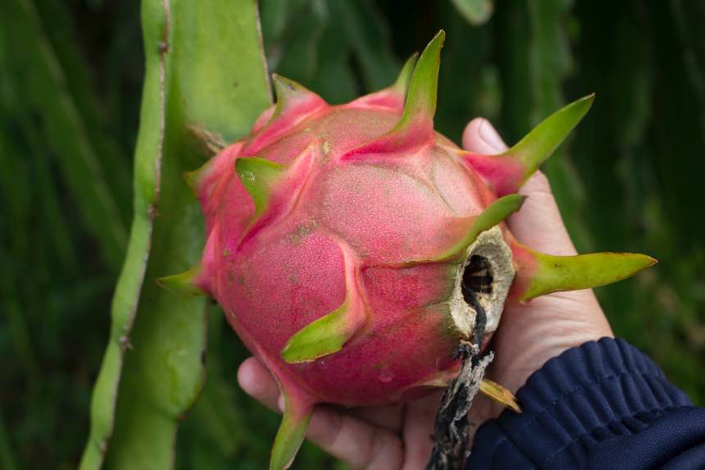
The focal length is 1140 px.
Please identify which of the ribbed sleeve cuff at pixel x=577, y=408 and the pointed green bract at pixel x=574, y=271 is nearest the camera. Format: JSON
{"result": "pointed green bract"}

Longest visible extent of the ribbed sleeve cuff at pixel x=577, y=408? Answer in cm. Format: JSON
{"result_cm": 9.0}

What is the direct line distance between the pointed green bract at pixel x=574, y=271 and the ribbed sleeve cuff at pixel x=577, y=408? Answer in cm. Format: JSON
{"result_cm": 9.1}

